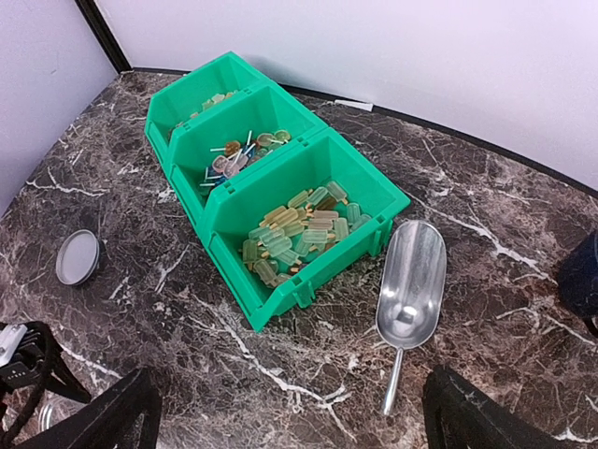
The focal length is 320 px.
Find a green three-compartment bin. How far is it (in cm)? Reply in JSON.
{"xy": [316, 158], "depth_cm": 33.8}
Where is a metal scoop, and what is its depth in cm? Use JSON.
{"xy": [407, 313], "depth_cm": 28.0}
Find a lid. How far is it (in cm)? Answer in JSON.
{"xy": [79, 252], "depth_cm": 39.8}
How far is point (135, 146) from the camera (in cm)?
49.1
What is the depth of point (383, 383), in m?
0.272
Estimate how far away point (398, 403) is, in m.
0.259
